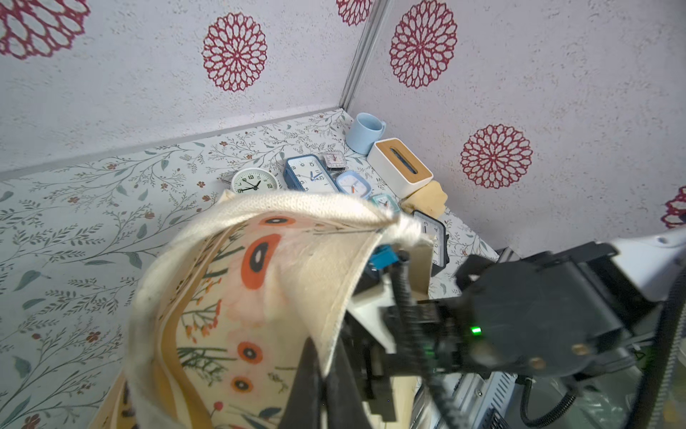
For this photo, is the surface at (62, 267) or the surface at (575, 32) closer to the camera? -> surface at (62, 267)
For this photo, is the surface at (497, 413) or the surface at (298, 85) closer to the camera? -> surface at (497, 413)
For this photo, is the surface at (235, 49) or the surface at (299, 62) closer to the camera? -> surface at (235, 49)
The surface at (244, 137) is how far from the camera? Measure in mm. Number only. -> 652
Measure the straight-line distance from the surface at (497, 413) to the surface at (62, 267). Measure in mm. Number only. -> 761
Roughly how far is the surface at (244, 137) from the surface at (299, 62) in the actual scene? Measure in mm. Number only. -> 263
